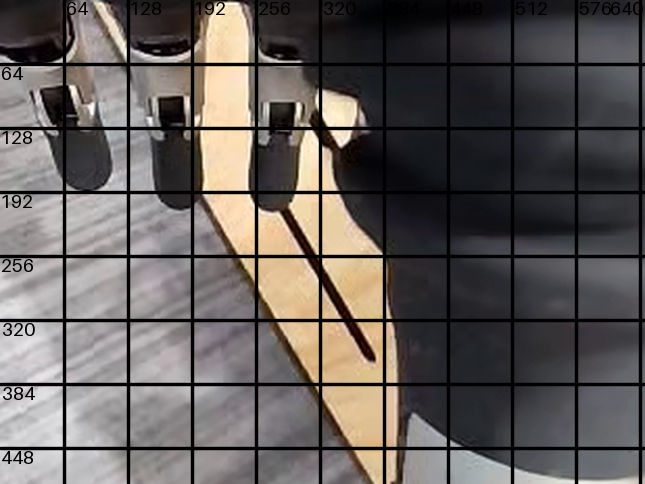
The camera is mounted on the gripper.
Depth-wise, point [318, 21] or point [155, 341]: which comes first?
Should be point [318, 21].
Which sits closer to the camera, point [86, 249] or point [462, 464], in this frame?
That would be point [462, 464].
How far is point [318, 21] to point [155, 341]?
61.0 centimetres or so.
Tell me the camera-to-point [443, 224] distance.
The depth is 6.6 centimetres.
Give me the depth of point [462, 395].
About 7.6 centimetres from the camera.
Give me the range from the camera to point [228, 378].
About 68.0 centimetres from the camera.
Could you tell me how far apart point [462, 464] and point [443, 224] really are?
I get 3.3 centimetres.
